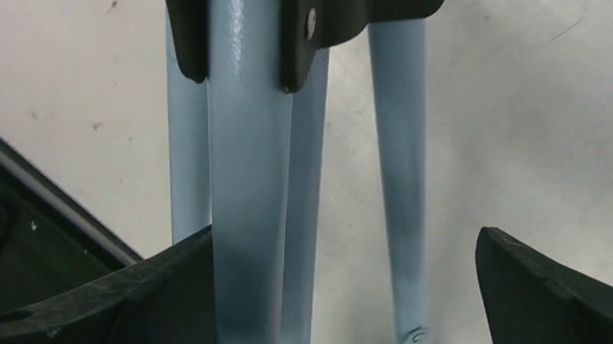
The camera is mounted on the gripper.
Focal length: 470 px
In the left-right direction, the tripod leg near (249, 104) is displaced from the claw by sixteen millimetres left.
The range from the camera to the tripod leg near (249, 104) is seventy-six millimetres.
